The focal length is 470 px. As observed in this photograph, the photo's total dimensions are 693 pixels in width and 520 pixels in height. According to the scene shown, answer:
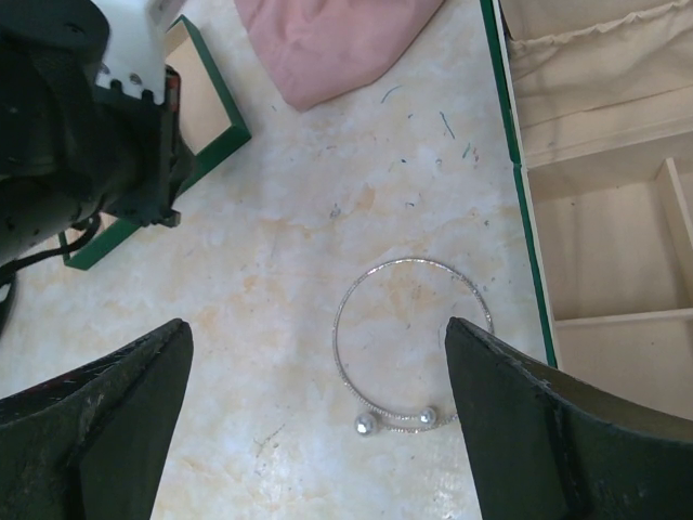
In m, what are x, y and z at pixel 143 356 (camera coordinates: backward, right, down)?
(-0.107, -0.047, 0.023)

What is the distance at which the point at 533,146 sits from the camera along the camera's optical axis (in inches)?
9.67

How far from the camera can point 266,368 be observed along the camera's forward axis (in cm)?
34.6

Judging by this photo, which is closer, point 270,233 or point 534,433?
point 534,433

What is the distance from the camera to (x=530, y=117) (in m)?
0.245

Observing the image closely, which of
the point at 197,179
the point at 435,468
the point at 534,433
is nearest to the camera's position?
the point at 534,433

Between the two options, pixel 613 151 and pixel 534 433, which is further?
pixel 613 151

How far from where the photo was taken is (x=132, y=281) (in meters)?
0.420

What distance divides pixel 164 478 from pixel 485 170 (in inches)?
13.13

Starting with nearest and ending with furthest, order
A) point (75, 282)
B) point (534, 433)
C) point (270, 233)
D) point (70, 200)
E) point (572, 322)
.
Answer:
point (534, 433), point (70, 200), point (572, 322), point (270, 233), point (75, 282)

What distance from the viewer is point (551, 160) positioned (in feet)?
0.791

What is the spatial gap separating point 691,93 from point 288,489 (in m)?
0.324

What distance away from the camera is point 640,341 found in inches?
9.98

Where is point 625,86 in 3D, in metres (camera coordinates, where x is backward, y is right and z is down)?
(-0.222, 0.131, -0.081)

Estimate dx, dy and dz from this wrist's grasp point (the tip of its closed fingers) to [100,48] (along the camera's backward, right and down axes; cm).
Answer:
(-2.2, -8.3, -10.0)

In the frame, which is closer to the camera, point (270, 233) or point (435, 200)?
point (435, 200)

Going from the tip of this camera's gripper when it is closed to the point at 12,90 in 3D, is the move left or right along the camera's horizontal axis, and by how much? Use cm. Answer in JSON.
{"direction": "left", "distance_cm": 10.5}

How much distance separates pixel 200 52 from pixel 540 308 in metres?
0.367

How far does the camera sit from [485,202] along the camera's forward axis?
1.017ft

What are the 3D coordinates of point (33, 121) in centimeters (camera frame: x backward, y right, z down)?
(-16.4, -11.3, -5.0)

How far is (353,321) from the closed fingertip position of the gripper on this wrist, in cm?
18.1

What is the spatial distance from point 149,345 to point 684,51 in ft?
0.793

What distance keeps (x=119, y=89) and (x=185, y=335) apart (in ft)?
0.572

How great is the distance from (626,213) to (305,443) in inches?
9.74

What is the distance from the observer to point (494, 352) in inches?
4.38

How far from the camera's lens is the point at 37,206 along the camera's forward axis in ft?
0.663

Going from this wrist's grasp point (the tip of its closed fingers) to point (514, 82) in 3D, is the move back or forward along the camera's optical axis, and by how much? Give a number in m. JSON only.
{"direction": "forward", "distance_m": 0.076}
